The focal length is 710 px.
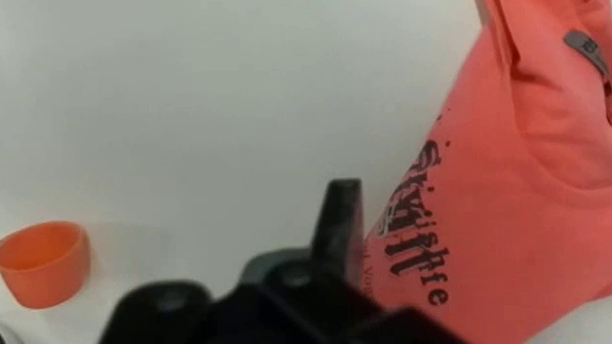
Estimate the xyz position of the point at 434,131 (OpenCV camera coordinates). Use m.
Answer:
(0.080, -0.025, 0.442)

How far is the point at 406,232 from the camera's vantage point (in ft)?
1.508

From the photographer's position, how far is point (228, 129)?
0.522 m

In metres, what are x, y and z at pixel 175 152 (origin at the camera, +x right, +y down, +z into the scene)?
(-0.092, -0.015, 0.538)

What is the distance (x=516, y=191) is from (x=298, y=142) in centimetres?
16.7

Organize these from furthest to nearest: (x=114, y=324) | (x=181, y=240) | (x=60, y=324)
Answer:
(x=60, y=324), (x=181, y=240), (x=114, y=324)

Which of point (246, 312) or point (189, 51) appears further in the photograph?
point (189, 51)

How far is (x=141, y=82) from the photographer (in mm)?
525

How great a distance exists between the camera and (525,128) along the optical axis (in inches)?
15.78

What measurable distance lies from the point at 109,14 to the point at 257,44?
105mm

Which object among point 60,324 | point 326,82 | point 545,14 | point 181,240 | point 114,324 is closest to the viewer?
point 114,324

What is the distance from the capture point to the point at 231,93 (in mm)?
513

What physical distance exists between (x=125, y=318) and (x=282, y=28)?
0.396 meters

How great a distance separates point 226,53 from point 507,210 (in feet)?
0.723

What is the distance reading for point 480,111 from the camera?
415 millimetres

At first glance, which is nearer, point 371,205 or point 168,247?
point 371,205

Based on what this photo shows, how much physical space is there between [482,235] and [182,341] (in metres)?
0.356

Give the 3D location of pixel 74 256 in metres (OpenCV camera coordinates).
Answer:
(-0.161, 0.059, 0.545)

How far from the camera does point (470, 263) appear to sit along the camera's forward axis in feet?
1.478

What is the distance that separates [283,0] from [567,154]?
0.703 ft

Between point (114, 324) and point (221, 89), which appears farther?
point (221, 89)

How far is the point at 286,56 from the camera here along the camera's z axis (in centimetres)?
49.5

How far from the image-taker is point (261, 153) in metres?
0.523
